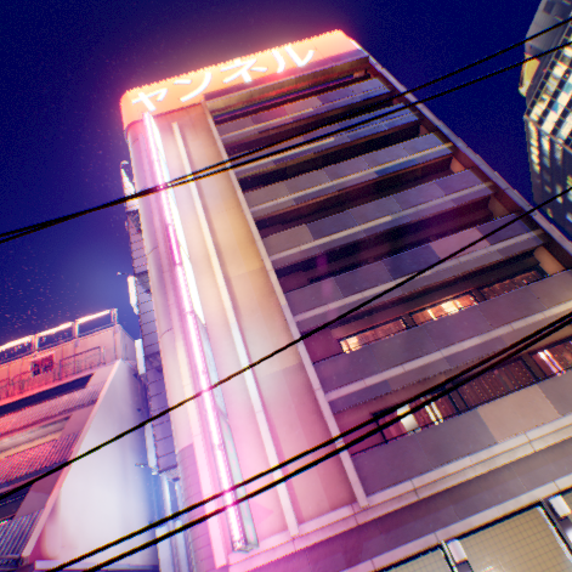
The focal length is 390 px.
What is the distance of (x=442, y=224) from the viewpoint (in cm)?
1738

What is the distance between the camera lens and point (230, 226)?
691 inches

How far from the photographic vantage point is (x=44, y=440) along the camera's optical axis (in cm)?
1750

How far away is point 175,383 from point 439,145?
15.8 metres

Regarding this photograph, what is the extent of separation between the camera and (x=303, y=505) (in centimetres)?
1037

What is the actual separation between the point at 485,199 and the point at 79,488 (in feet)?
63.9

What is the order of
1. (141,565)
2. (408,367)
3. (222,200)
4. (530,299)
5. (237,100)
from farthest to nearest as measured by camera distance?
(237,100) > (222,200) > (141,565) > (530,299) > (408,367)

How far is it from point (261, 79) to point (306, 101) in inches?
139

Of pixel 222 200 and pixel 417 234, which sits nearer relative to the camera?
pixel 417 234

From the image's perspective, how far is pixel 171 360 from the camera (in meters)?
13.9

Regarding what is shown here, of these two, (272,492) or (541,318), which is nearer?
(272,492)

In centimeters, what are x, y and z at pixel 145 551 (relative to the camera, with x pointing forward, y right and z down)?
(1538, -568, 1077)

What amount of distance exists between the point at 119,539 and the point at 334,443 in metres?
8.71

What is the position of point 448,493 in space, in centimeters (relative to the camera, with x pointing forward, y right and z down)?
(1003, 440, 560)

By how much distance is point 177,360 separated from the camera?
542 inches

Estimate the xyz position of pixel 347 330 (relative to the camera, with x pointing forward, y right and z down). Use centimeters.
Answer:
(1482, 241, 174)

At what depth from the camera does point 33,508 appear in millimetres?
11769

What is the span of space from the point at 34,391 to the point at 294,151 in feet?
59.4

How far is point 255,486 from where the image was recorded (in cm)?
1087

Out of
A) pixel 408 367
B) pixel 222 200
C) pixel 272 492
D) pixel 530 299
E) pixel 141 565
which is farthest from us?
pixel 222 200

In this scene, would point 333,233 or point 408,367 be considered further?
point 333,233

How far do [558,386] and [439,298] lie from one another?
16.9 feet

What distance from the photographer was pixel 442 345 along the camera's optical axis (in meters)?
12.4
